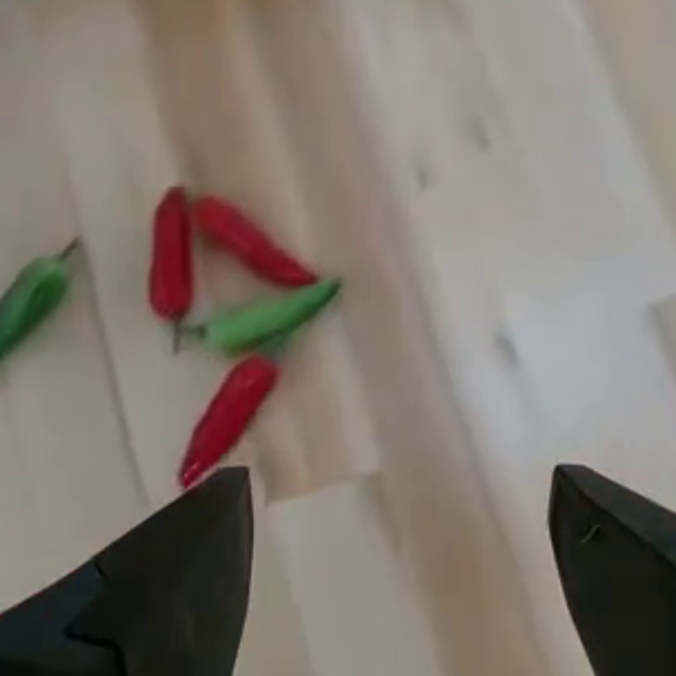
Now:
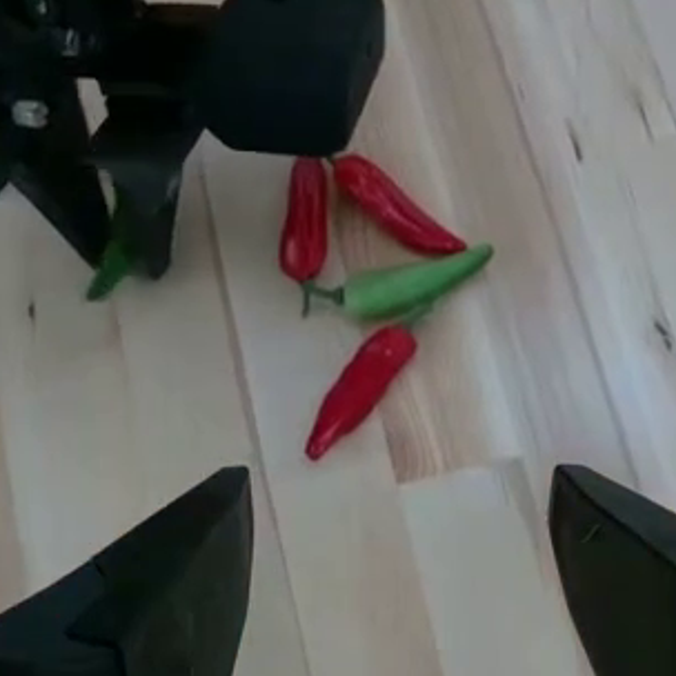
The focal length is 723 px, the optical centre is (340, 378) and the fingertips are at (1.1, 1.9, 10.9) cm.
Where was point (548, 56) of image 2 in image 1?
[392, 90]
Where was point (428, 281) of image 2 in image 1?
[285, 313]
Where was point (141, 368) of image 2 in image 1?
[28, 411]
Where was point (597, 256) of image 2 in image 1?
[441, 277]
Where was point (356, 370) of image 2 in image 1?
[223, 400]
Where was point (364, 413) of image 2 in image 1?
[232, 440]
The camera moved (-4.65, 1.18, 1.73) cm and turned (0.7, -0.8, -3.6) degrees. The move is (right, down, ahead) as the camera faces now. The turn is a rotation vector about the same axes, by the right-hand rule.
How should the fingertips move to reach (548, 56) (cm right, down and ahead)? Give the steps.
Match in image 1: (392, 90)
Lens distortion: small
With the camera's turn undone = (392, 90) rotated by (-0.7, 0.8, 3.6) degrees = (420, 104)
Shift in x = 420 - 548 = -128 px
Pixels from centre = 420 - 340 = 80 px
Depth = (focal length · move right - pixels from centre · move ahead) / shift = (723 · (-4.65) - 80 · 1.73) / (-128) = (-3361.95 - 138.4) / (-128) = -3500.35 / (-128) = 27.3 cm
Right of the camera = (x - centre x) · depth / focal length = (548 - 340) · 27.3 / 723 = 7.9 cm
Down from the camera = (y - centre y) · depth / focal length = (56 - 378) · 27.3 / 723 = -12.2 cm
Offset = (right, down, depth) - fingertips = (7.9, -12.2, 27.3) - (1.1, 1.9, 10.9) = (6.8, -14.1, 16.4) cm
If I closed now, would that point be between the fingertips? no
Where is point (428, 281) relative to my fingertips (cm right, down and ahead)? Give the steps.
Match in image 1: (285, 313)
Lens distortion: small
With the camera's turn undone = (285, 313) rotated by (-0.7, 0.8, 3.6) degrees = (299, 319)
Shift in x = 299 - 428 = -129 px
Pixels from centre = 299 - 340 = -41 px
Depth = (focal length · move right - pixels from centre · move ahead) / shift = (723 · (-4.65) - (-41) · 1.73) / (-129) = (-3361.95 - (-70.93)) / (-129) = -3291.02 / (-129) = 25.5 cm
Right of the camera = (x - centre x) · depth / focal length = (428 - 340) · 25.5 / 723 = 3.1 cm
Down from the camera = (y - centre y) · depth / focal length = (281 - 378) · 25.5 / 723 = -3.4 cm
Offset = (right, down, depth) - fingertips = (3.1, -3.4, 25.5) - (1.1, 1.9, 10.9) = (2.0, -5.3, 14.6) cm
If I closed now, would that point be between the fingertips? no
